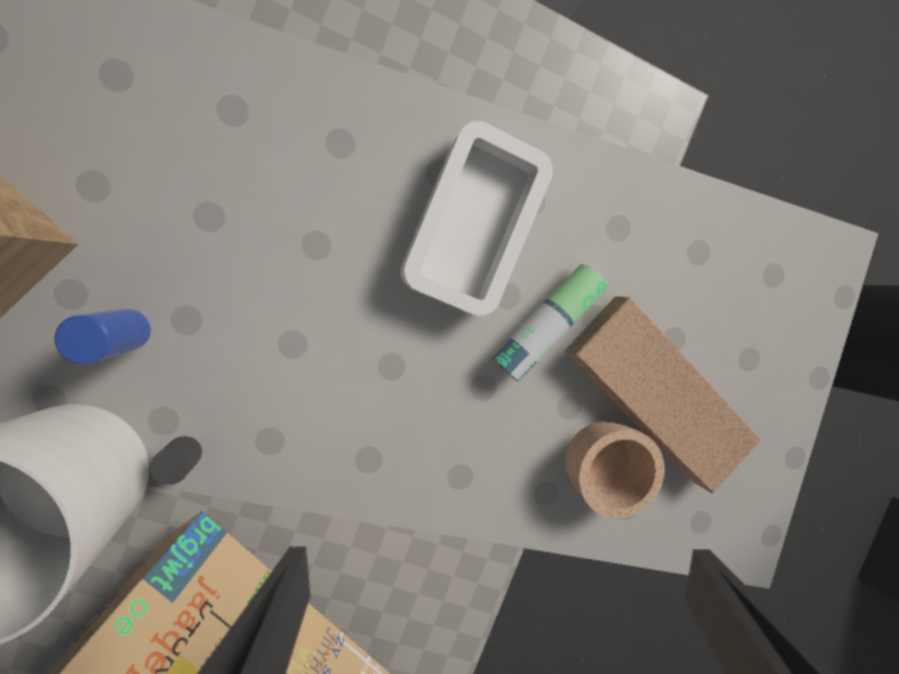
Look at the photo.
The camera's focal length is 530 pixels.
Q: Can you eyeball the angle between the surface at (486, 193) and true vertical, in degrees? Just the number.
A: 90
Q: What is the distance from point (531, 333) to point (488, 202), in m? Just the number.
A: 0.066
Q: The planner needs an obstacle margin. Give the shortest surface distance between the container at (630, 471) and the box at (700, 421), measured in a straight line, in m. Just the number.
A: 0.005
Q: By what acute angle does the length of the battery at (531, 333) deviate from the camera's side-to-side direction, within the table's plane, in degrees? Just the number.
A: 45
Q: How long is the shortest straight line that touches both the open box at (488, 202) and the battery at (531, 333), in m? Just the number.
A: 0.018
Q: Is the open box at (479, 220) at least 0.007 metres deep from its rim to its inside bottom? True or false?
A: True.
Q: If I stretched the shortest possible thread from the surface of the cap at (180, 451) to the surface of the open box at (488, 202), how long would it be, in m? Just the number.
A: 0.123
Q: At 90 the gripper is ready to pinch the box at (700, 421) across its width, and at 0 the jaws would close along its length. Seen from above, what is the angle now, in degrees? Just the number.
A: 44
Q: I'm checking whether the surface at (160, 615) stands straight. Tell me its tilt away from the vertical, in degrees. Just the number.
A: 32
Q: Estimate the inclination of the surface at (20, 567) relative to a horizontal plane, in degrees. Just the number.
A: 87
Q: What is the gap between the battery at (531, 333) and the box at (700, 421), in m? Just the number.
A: 0.010
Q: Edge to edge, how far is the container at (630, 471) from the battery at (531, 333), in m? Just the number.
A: 0.046
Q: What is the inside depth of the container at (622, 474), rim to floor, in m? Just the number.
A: 0.023
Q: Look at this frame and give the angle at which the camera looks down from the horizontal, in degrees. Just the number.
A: 78
